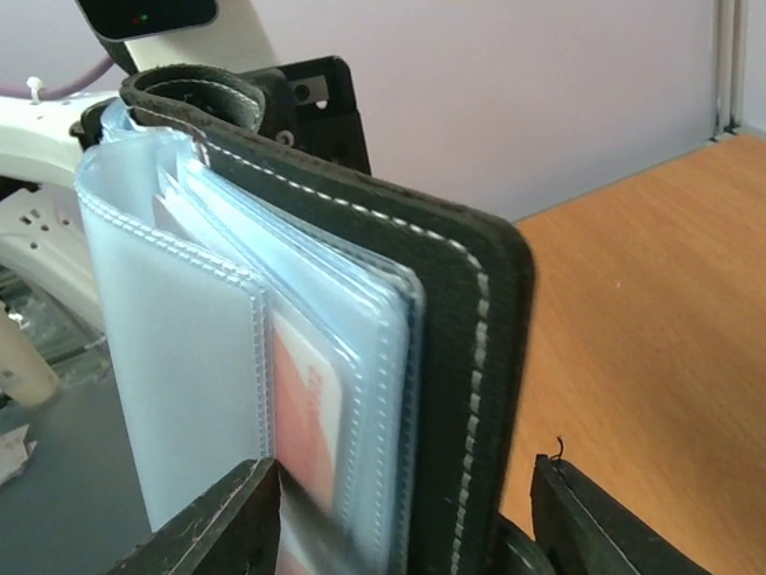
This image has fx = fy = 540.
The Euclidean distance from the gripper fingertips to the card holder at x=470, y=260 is 2.2 inches.
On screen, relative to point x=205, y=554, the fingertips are higher.
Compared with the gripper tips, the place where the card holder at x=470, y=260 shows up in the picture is higher.
